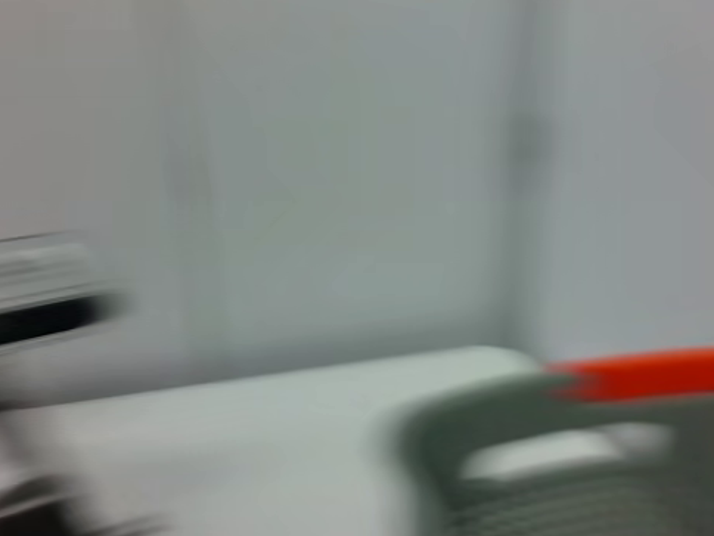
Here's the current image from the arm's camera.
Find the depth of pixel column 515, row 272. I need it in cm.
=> Around 84.7 cm.
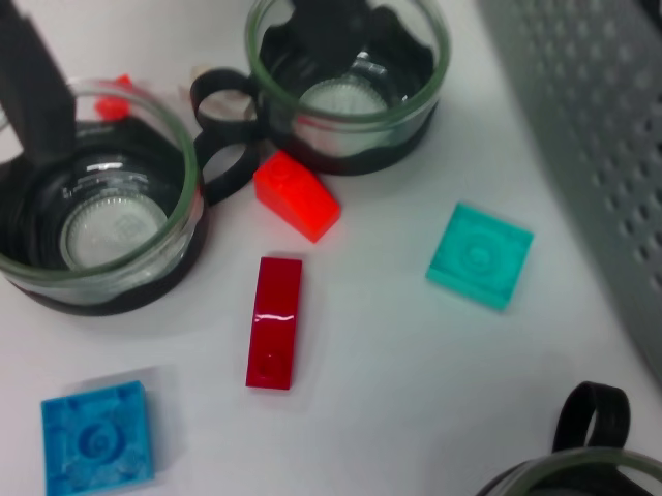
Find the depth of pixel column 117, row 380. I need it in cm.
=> Around 21.7 cm.
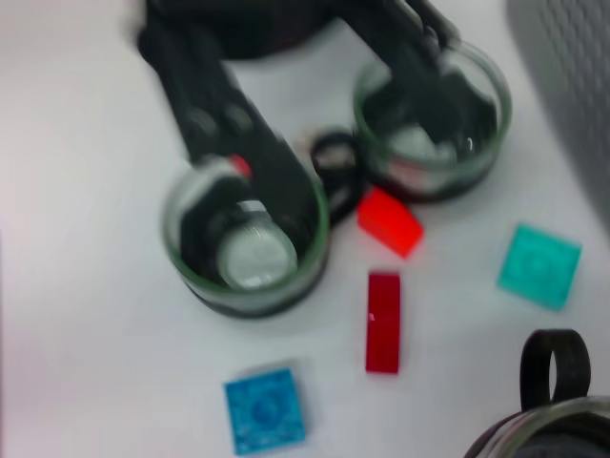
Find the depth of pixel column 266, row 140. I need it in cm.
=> Around 19.3 cm.
